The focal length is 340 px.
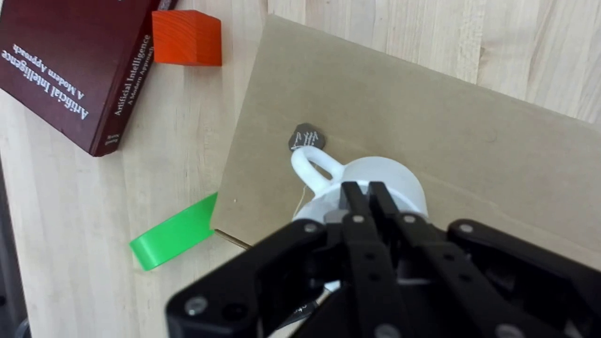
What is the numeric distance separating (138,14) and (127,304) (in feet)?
1.333

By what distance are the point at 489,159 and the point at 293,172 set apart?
0.155m

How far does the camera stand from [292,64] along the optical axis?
0.935 ft

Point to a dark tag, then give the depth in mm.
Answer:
(306, 137), 290 mm

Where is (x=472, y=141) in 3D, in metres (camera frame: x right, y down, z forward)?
(0.127, -0.021, 0.258)

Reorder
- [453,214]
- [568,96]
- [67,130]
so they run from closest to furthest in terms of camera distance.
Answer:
[453,214] → [568,96] → [67,130]

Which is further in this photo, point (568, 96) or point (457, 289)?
point (568, 96)

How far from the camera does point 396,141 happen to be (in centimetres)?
27.3

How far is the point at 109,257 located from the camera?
50.9cm

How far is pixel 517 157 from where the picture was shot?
252 millimetres

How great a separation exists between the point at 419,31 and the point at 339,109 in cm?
12.7

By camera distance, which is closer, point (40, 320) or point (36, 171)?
point (36, 171)

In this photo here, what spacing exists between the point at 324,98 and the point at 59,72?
0.348 meters

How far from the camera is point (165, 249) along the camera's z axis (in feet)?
1.271

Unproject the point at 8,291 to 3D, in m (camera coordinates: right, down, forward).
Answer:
(-1.702, 0.703, 1.993)

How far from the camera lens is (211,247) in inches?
17.78

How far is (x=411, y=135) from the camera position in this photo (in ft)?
0.882

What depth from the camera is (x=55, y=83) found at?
425 millimetres
